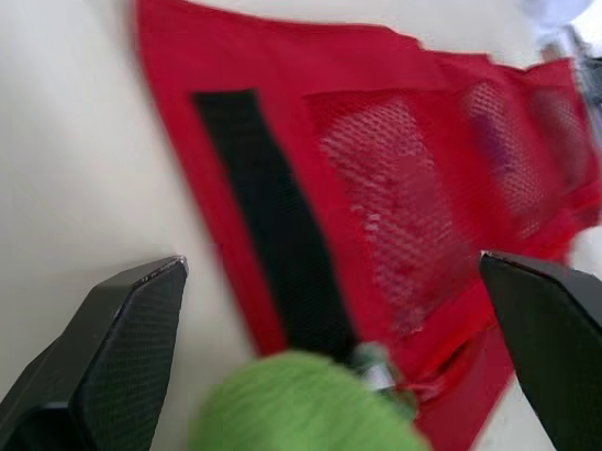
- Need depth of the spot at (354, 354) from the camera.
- The camera sees the spot at (354, 354) at a depth of 11.0 cm.
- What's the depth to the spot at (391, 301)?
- In this image, the depth of the spot at (391, 301) is roughly 13.4 cm.
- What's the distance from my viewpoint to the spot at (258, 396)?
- The spot at (258, 396) is at a depth of 7.7 cm.
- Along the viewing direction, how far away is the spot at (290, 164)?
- The distance between the lens and the spot at (290, 164) is 12.3 cm.
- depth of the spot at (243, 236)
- The estimated depth of the spot at (243, 236) from the camera is 10.7 cm.
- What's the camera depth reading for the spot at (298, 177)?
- The distance from the camera to the spot at (298, 177) is 12.3 cm.
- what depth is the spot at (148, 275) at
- The image puts the spot at (148, 275) at a depth of 7.8 cm.
